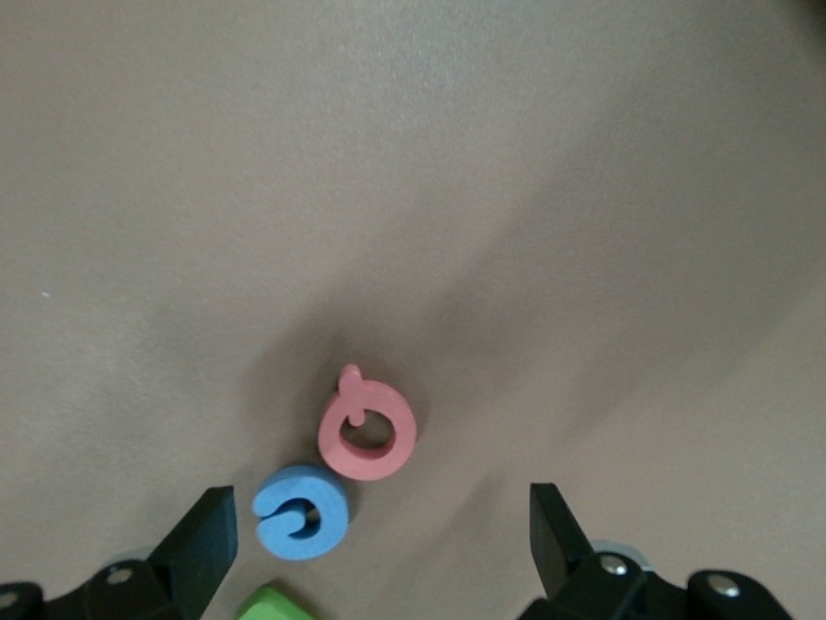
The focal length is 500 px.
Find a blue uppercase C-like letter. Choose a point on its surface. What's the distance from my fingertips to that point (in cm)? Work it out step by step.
Where the fingertips would meet: at (382, 494), depth: about 16.4 cm
Blue uppercase C-like letter: at (297, 490), depth: about 16.9 cm
Ahead = object depth - fingertip depth = 16.9 - 16.4 = 0.5 cm
Right of the fingertips: about -2.9 cm
Down from the fingertips: about 0.1 cm
Total distance = sqrt(ahead^2 + right^2 + down^2) = sqrt(0.5^2 + (-2.9)^2 + 0.1^2) = 2.9 cm
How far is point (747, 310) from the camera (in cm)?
17.9
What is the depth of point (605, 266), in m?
0.171
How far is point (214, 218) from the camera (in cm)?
15.7
